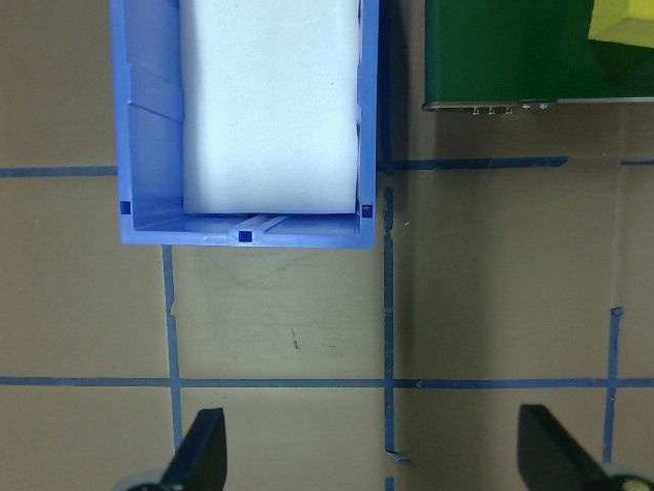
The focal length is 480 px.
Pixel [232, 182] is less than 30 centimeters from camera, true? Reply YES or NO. NO
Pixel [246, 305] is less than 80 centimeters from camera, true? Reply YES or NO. YES
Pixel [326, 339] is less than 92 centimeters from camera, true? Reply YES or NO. YES
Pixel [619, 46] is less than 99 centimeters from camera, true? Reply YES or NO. YES
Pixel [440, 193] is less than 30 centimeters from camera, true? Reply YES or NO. NO
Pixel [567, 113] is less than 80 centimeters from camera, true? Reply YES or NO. YES
